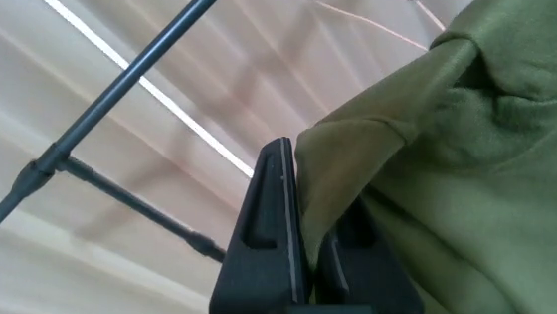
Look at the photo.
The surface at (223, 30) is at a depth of 71 centimeters.
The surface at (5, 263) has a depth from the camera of 74 centimeters.
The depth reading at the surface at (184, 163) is 84 centimeters.
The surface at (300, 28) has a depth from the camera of 79 centimeters.
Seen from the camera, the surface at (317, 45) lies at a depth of 82 centimeters.
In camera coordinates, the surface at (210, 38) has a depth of 71 centimeters.
